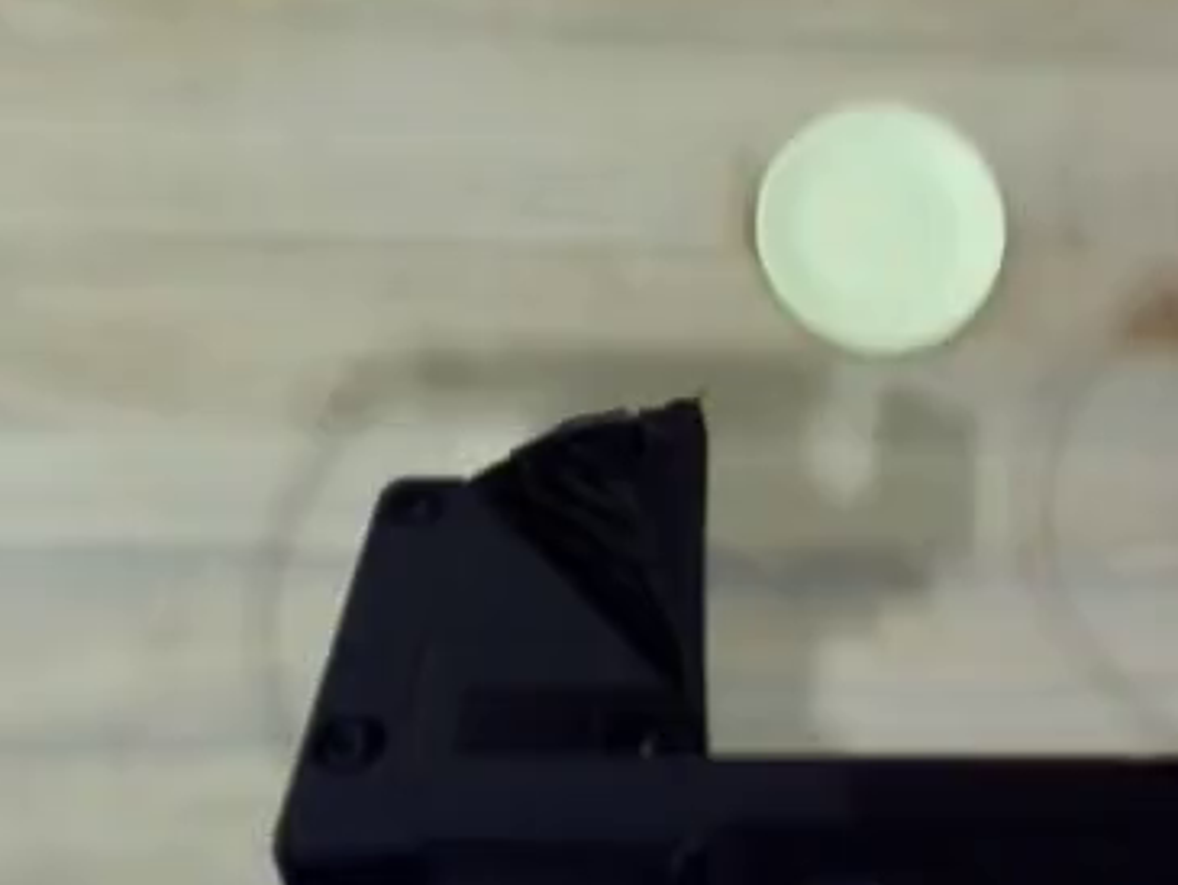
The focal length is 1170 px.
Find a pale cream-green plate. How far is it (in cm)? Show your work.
Location: (879, 221)
Endpoints: (756, 229), (1005, 229)
Size in pixels = 1005 − 756 = 249 px
True size ≈ 11.5 cm
Distance = focal length × true size ÷ size in pixels = 1170 × 11.5 ÷ 249 = 54.0 cm
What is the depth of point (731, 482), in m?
0.529
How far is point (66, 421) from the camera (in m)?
0.508
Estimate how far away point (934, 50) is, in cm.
55.4
